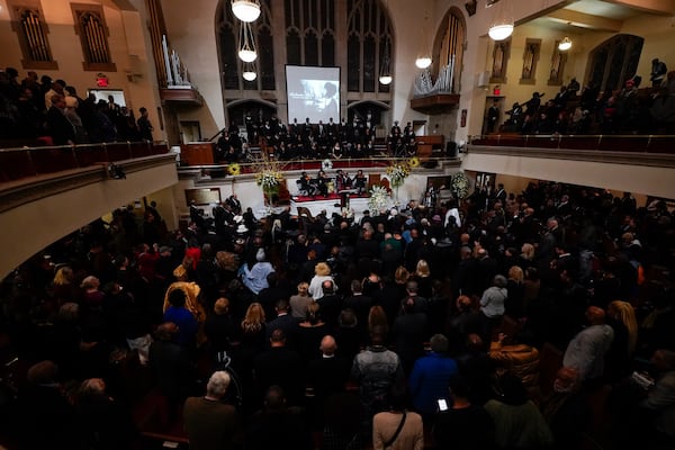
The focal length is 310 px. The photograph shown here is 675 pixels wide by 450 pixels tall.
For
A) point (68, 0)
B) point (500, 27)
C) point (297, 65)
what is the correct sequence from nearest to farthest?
1. point (500, 27)
2. point (68, 0)
3. point (297, 65)

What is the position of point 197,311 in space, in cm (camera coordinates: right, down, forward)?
(-181, 111, 405)

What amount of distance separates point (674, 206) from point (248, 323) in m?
12.5

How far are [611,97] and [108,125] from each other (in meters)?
11.3

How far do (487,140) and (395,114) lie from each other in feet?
18.9

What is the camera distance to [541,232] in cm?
727

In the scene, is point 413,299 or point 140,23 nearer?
point 413,299

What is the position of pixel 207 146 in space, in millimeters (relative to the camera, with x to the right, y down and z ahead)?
(-4531, -2726, 10953)

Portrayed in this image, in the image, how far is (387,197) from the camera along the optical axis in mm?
11438

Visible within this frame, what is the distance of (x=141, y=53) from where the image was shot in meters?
9.53

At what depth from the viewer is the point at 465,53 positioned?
13305 mm

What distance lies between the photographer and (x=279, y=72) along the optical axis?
1495 cm

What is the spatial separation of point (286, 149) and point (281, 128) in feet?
4.31

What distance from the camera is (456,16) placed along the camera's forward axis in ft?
46.1

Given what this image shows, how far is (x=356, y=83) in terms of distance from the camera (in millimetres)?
16141

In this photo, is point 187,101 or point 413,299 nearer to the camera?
point 413,299

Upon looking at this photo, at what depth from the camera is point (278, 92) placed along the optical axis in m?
15.1

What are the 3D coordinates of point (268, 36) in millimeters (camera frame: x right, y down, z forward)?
(-3221, -8773, 14625)

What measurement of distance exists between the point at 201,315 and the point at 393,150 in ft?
38.7

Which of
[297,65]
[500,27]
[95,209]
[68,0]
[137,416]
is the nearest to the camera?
[137,416]

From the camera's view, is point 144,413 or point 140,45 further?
point 140,45

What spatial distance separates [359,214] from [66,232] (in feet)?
28.7

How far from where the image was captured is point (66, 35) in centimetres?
965
